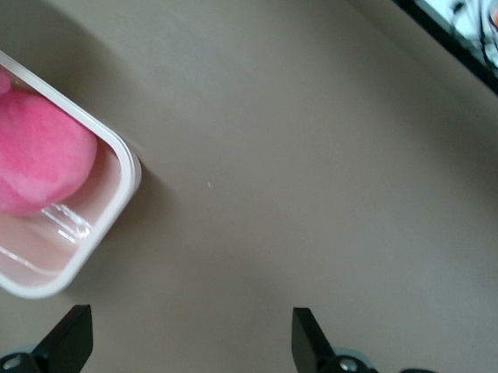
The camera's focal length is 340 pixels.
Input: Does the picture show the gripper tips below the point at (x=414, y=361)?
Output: no
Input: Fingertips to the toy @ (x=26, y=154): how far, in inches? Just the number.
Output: 14.5
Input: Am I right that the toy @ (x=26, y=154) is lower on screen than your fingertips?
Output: no
